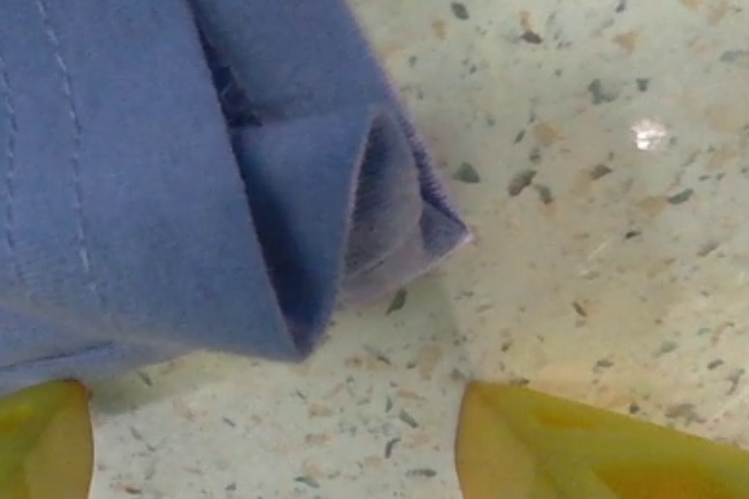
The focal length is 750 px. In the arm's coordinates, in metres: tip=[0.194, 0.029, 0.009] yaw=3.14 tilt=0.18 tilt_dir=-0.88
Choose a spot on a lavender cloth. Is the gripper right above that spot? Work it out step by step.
Lavender cloth: at (22, 100)
Where the gripper would land: (278, 412)
Offset right in the image ≈ -0.026 m
Offset up in the image ≈ 0.041 m
Image right, in the arm's axes = (cos(yaw), sin(yaw)) = (cos(3.14), sin(3.14)) = (-1.000, 0.002)
Image up, in the arm's axes = (-sin(yaw), cos(yaw)) = (-0.002, -1.000)
Move = offset right · image right + offset up · image up = -0.026 · (-1.000, 0.002) + 0.041 · (-0.002, -1.000) = (0.026, -0.041) m
Target = tip + move = (0.194, 0.029) + (0.026, -0.041) = (0.220, -0.012) m
Length of the move = √(0.026² + (-0.041)²) = 0.049 m
Lined up (within 0.02 m)? 0.049 ≥ 0.02, so no
